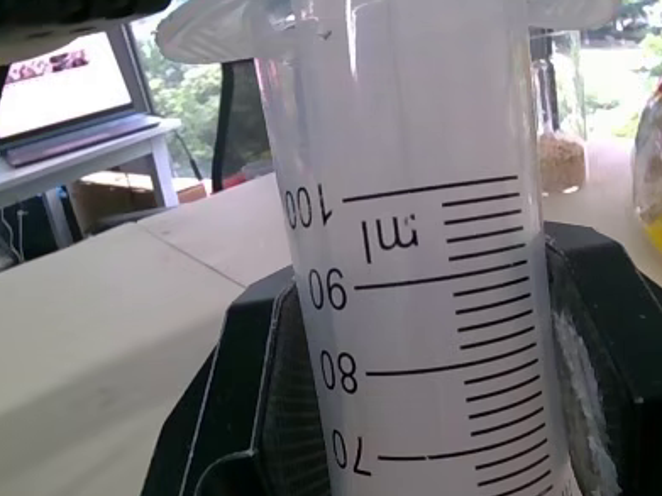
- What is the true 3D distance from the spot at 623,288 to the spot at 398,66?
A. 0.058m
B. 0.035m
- B. 0.035m
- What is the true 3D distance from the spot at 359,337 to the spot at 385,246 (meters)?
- 0.011m.
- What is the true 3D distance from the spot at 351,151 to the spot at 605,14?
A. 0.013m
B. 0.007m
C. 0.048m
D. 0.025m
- C. 0.048m
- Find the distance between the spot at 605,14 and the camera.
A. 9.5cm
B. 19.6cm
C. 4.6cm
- A. 9.5cm
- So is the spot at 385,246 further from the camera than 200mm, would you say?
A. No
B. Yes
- A. No
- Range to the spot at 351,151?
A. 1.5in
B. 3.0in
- B. 3.0in
